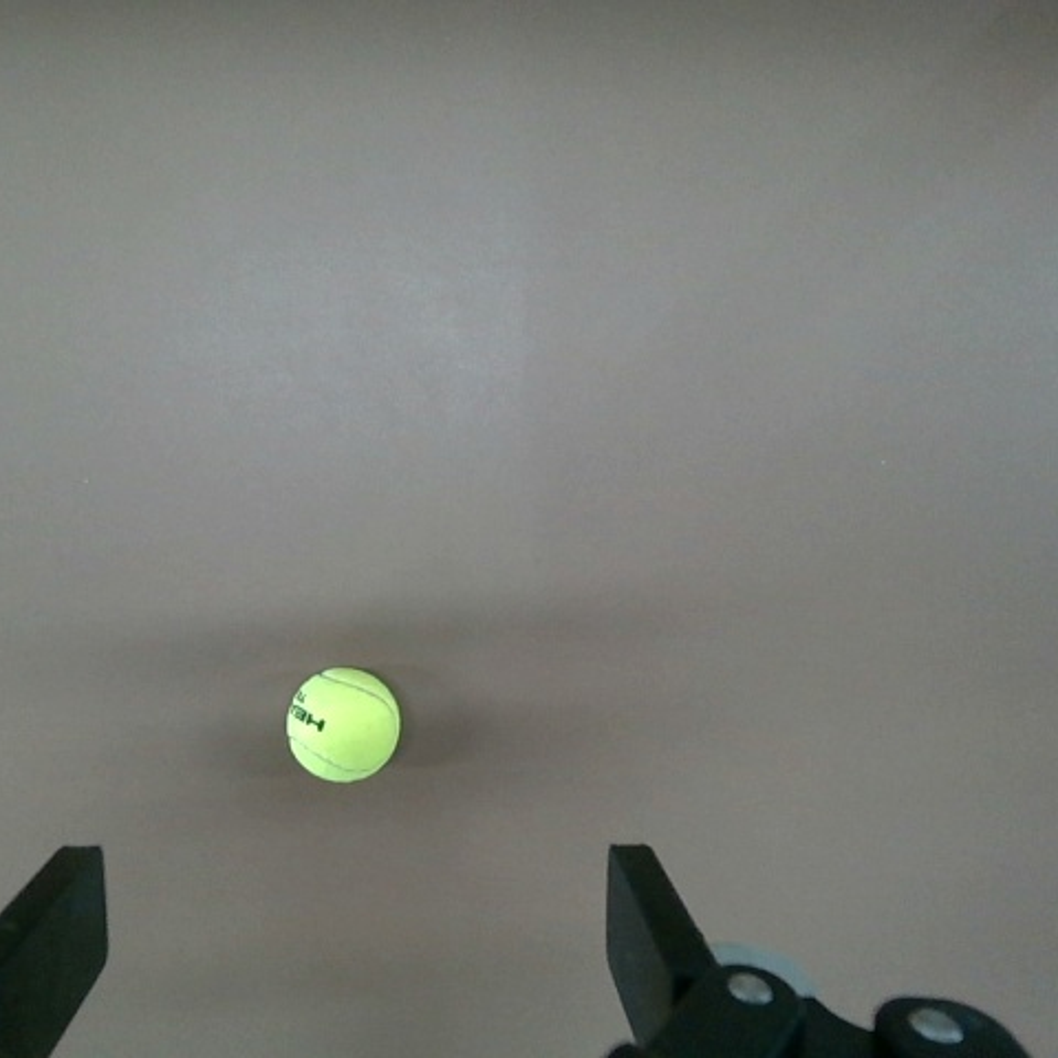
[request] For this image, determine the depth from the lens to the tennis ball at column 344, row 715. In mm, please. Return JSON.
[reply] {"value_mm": 475}
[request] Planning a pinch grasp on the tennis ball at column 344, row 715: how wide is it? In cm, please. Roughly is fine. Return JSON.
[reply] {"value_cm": 6}
